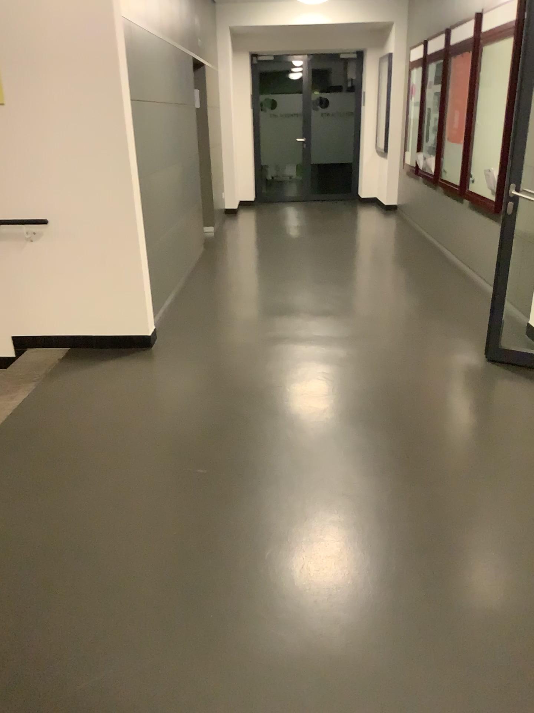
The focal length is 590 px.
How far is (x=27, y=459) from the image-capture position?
2770mm

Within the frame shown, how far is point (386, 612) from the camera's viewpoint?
1.86 metres

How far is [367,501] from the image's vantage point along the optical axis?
94.9 inches

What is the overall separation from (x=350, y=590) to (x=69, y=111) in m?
3.11

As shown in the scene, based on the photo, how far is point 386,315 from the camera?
180 inches

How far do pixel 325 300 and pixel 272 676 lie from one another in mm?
3584

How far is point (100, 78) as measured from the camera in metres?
3.49

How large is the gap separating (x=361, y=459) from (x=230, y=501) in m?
0.65

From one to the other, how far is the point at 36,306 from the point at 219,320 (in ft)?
4.35

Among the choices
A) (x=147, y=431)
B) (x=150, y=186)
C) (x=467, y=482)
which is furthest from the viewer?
(x=150, y=186)

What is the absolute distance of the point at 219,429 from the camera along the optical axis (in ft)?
9.88

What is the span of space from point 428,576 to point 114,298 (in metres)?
2.78

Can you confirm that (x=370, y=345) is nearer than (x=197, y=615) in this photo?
No

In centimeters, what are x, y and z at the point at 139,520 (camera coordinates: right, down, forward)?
(-50, 68, 233)

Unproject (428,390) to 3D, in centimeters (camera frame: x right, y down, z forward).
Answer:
(92, 23, 334)

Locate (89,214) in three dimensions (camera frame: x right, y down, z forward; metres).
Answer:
(-1.14, -0.86, 3.78)

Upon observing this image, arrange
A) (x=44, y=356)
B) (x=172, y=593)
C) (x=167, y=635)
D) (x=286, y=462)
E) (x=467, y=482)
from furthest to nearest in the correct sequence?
(x=44, y=356) → (x=286, y=462) → (x=467, y=482) → (x=172, y=593) → (x=167, y=635)

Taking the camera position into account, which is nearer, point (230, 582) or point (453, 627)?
point (453, 627)

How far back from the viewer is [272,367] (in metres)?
3.70

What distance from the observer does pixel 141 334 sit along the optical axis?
4.11 metres

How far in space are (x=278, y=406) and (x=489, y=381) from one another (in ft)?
4.11

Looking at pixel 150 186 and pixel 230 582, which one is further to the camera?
pixel 150 186

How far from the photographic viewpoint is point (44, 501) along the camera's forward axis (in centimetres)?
246
